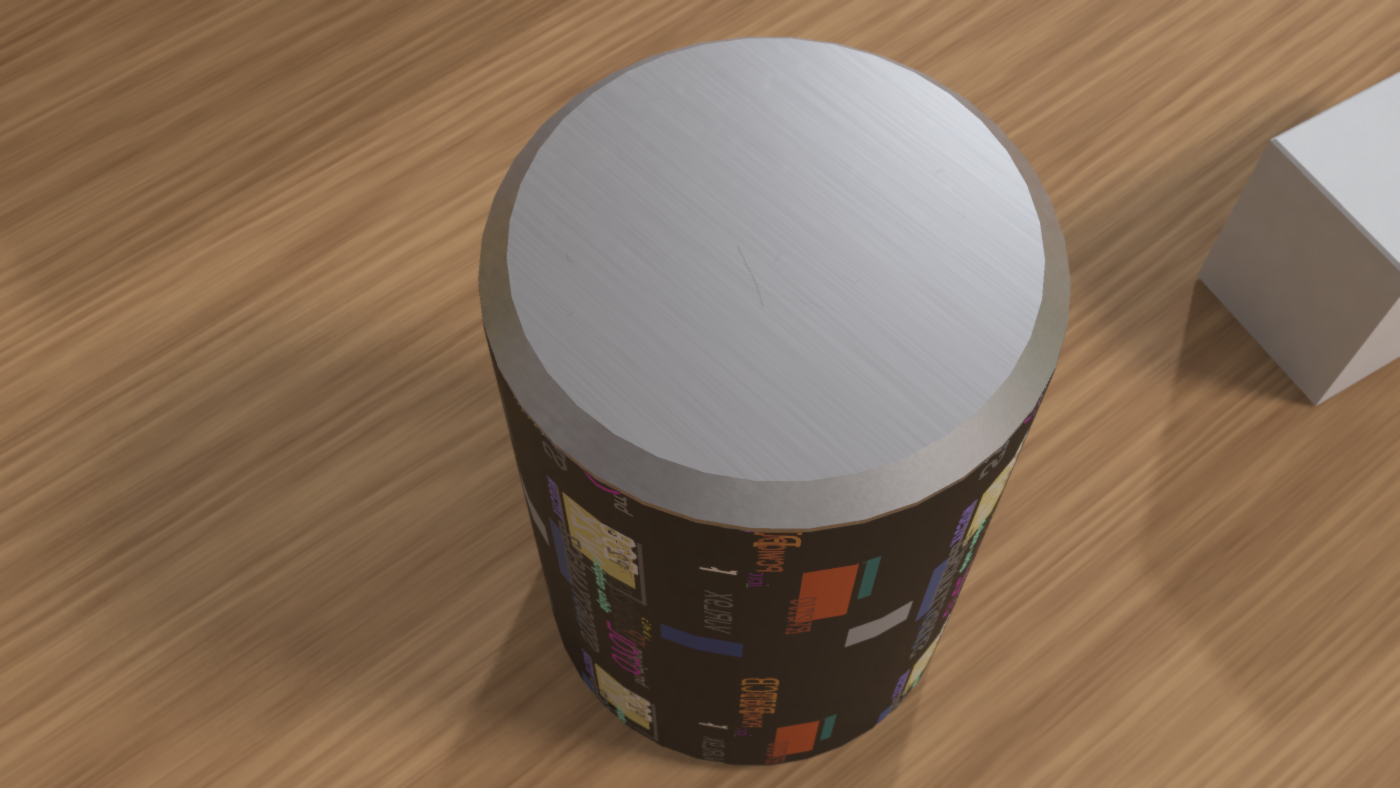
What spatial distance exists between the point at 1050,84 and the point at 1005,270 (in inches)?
6.80

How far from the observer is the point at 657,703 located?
233 millimetres

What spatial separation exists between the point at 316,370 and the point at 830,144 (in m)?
0.148

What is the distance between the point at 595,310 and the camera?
0.571ft

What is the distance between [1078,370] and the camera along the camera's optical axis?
0.297 meters

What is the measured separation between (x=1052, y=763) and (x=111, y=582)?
0.177m

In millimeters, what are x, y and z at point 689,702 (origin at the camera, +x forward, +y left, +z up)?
(226, 2, -48)

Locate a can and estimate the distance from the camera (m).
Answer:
(766,379), 0.169 m

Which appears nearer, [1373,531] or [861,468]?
[861,468]

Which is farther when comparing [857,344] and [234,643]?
[234,643]

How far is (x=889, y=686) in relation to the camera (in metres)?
0.237

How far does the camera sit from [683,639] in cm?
20.2

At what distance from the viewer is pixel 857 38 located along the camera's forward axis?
341 millimetres

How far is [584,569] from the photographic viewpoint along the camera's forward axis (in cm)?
20.1

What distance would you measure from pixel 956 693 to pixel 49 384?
0.190 m

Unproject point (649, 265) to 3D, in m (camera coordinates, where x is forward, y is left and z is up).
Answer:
(0.177, 0.006, 0.016)

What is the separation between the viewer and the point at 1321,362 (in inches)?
11.21

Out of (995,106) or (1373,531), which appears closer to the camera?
(1373,531)
